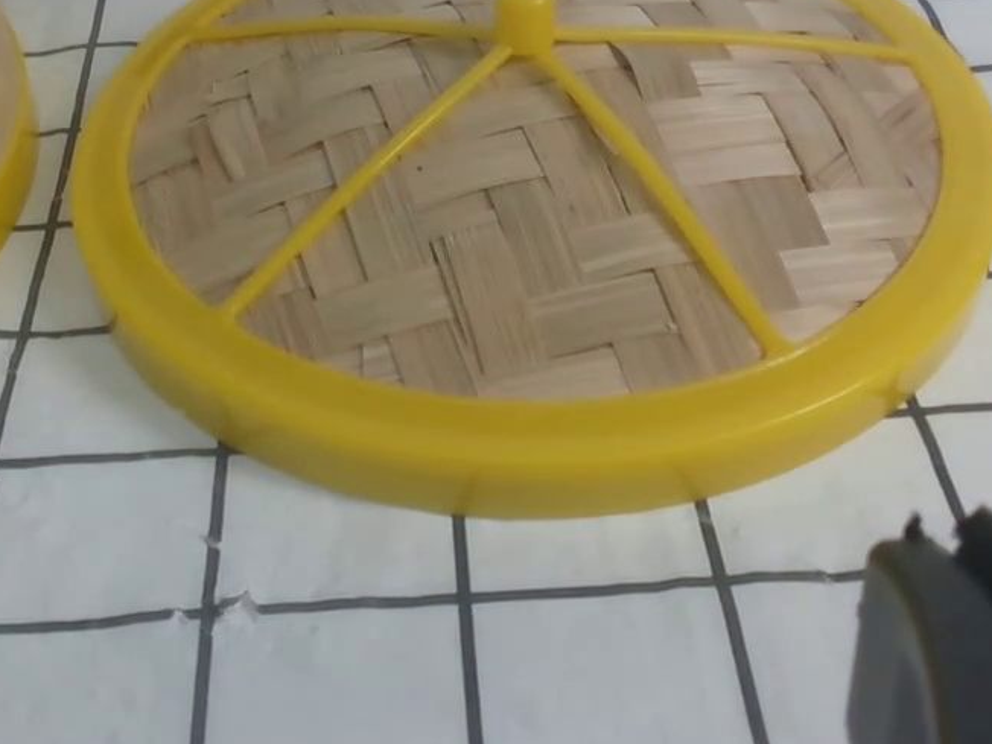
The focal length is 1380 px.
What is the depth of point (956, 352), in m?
0.29
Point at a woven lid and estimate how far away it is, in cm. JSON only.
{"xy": [533, 273], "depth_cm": 28.0}
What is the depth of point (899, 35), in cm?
34.4
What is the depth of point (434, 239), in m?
0.29
